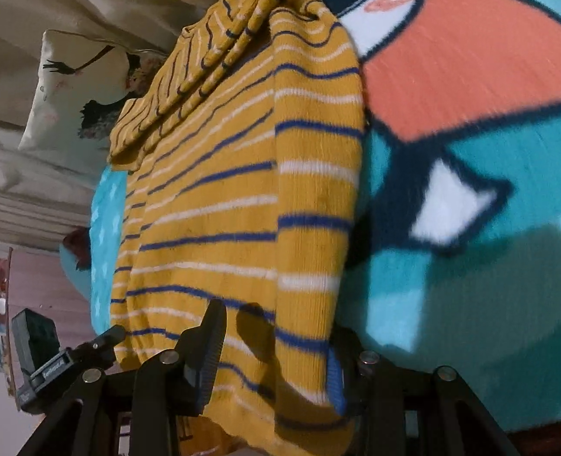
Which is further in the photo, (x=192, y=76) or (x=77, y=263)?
(x=77, y=263)

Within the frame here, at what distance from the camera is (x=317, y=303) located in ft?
0.31

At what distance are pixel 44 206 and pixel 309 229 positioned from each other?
3.694 feet

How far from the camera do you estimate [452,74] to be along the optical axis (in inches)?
3.44

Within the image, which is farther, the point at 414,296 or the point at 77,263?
the point at 77,263

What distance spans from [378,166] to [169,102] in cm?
24.5

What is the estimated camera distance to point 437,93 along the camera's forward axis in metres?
0.09

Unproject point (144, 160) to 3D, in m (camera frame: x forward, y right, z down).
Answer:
(0.312, -0.179, -0.090)

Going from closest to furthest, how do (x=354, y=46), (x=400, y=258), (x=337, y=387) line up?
(x=337, y=387), (x=400, y=258), (x=354, y=46)

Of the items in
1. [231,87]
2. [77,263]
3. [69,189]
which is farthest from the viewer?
[77,263]

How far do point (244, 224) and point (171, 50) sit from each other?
52.6 cm

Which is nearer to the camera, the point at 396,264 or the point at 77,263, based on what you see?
the point at 396,264

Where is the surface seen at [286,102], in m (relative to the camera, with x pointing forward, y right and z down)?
(0.112, 0.003, -0.057)

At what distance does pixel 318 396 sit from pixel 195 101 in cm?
25.7

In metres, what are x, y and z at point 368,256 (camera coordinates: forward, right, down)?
(0.108, 0.037, 0.012)

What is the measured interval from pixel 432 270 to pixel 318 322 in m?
0.05

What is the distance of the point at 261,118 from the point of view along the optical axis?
16.1 centimetres

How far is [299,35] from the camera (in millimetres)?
133

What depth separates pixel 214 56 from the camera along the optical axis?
20.5 cm

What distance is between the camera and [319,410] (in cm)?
8.8

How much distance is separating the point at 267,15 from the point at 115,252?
0.43 metres

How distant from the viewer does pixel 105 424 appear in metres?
0.05

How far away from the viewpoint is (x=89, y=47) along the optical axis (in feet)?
0.98
